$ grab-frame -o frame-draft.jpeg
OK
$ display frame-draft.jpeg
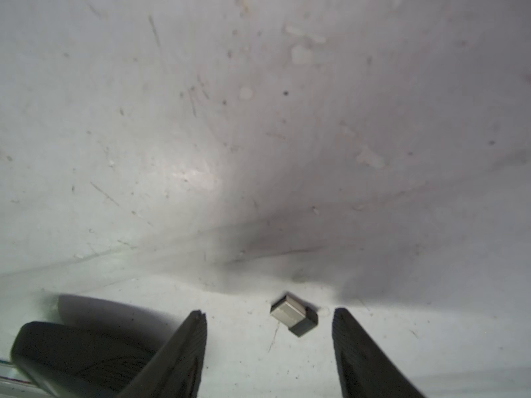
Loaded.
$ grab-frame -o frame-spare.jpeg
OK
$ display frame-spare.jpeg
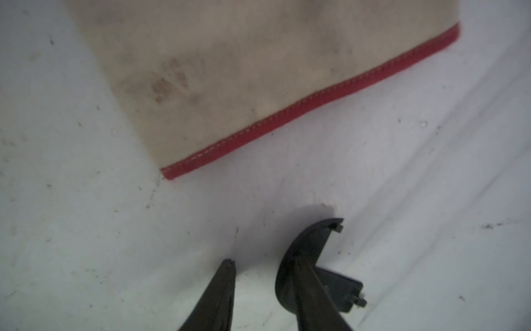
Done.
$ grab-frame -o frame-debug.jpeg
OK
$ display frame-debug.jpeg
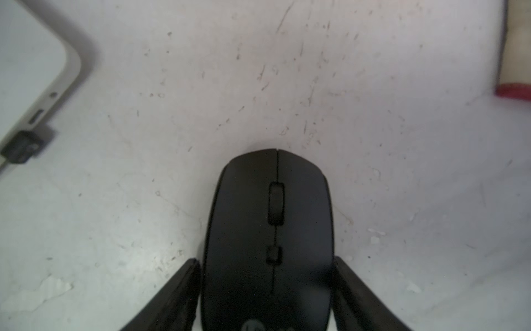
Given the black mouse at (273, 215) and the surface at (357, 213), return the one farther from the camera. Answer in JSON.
{"result": "surface at (357, 213)"}

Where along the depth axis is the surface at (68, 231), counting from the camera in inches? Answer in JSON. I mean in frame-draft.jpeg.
{"result_in": 4.0}

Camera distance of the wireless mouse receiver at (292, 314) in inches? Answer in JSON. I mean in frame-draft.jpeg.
{"result_in": 4.2}

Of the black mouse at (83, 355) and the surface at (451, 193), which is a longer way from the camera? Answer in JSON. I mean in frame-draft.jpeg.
{"result": "black mouse at (83, 355)"}

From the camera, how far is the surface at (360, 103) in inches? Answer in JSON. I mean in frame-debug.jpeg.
{"result_in": 4.3}

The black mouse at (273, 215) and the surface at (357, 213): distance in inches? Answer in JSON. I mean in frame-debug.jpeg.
{"result_in": 2.3}

